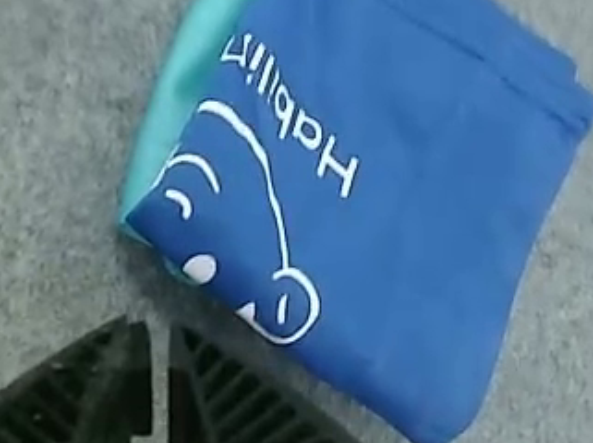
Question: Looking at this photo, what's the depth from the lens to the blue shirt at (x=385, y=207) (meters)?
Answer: 0.333m.

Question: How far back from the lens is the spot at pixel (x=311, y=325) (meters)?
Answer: 0.295m.

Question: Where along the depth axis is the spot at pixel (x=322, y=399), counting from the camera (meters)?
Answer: 0.343m.

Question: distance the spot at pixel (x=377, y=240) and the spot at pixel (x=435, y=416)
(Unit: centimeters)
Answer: 7.1cm.

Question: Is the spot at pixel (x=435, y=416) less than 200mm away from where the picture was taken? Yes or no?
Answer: No.

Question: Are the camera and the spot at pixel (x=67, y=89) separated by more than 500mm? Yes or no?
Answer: No.

